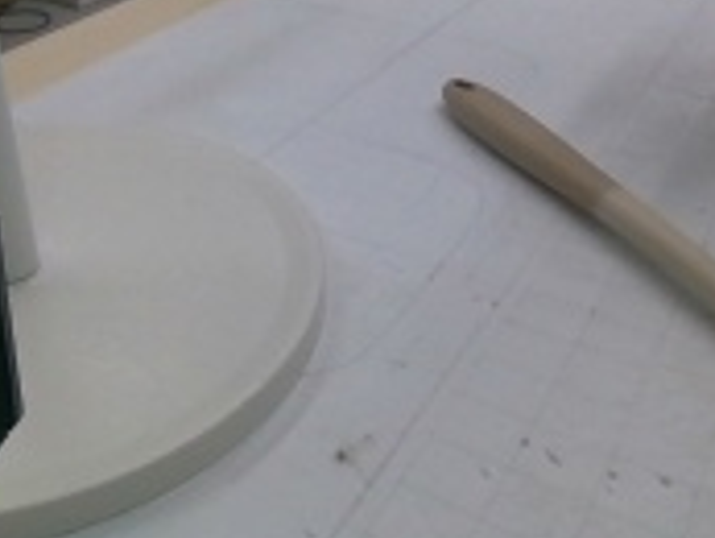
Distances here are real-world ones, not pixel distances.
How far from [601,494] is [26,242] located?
0.632 ft

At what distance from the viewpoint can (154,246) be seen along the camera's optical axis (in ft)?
1.04

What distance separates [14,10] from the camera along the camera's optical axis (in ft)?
7.01

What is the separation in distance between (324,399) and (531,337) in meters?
0.07

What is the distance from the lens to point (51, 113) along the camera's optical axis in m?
0.42

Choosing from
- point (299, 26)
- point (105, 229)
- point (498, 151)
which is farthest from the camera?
point (299, 26)

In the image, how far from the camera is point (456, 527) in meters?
0.24

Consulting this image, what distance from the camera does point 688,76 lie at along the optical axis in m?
0.47

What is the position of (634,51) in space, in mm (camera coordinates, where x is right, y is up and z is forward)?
(156, 123, 499)

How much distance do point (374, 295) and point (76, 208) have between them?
0.12m

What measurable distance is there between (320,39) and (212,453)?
0.31m

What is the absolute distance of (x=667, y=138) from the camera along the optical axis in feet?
1.36

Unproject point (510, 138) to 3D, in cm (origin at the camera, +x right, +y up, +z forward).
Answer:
(6.6, 5.7, 38.5)

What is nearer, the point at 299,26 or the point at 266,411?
the point at 266,411

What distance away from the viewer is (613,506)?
24.6 centimetres

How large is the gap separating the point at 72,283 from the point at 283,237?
0.243 ft

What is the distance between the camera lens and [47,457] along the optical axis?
23.7 centimetres

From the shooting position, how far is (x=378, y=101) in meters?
0.44

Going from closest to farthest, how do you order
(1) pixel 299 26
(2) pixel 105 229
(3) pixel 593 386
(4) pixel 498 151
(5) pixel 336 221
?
(3) pixel 593 386 → (2) pixel 105 229 → (5) pixel 336 221 → (4) pixel 498 151 → (1) pixel 299 26

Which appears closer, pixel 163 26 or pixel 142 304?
pixel 142 304

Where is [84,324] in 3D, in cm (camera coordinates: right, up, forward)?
(-8.5, -1.7, 28.1)

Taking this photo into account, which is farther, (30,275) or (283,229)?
(283,229)

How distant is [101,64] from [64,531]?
0.30m
